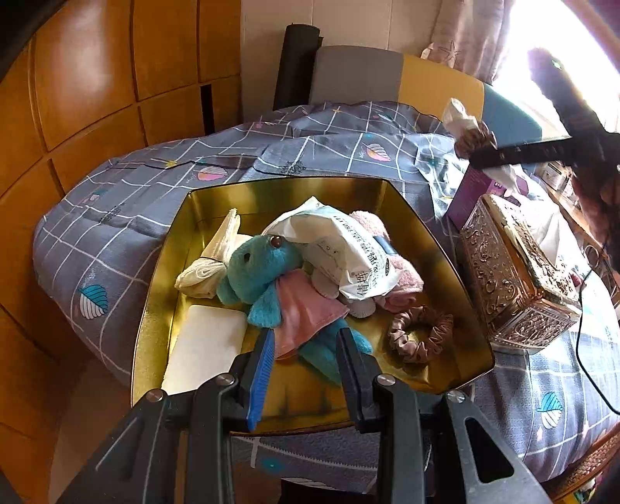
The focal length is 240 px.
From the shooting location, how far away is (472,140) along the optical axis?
6.30 inches

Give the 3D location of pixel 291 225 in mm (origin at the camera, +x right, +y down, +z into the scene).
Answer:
(-10, -35, 184)

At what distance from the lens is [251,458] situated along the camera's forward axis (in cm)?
15.2

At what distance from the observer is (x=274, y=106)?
38.88 inches

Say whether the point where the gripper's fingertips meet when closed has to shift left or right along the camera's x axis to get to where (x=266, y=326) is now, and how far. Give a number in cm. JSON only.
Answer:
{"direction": "left", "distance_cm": 2.8}

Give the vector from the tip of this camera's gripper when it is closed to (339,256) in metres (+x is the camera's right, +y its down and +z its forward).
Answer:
(0.026, -0.046, 0.049)

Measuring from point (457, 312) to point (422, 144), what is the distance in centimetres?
54.6

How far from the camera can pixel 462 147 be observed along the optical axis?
17.2 cm

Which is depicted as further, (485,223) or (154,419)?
(485,223)

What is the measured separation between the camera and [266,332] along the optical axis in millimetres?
116

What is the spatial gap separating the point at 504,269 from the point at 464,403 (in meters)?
0.184

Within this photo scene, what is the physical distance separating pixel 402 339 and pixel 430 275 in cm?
9.0

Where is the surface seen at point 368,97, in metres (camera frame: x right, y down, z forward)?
(0.270, -0.727, 0.783)

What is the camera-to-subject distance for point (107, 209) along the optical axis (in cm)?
35.3

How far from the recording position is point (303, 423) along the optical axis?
159 millimetres

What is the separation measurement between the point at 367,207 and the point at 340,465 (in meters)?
0.324

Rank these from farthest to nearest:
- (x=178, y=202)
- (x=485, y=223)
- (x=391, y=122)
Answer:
(x=391, y=122)
(x=178, y=202)
(x=485, y=223)

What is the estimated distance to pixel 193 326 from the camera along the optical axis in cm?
19.0

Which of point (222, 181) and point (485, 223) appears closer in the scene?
point (485, 223)

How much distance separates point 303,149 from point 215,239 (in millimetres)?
315

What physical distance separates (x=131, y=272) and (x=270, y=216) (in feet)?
0.680

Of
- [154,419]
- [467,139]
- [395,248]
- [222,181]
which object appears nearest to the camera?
[154,419]

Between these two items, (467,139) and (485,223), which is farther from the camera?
(485,223)

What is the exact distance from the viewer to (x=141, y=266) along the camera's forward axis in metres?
0.257

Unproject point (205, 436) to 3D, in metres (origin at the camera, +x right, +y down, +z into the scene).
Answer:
(-0.027, 0.046, 0.050)

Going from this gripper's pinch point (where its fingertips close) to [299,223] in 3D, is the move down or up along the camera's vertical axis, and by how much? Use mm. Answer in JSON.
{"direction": "up", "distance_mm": 71}

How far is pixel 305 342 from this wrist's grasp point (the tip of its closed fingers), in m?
0.052
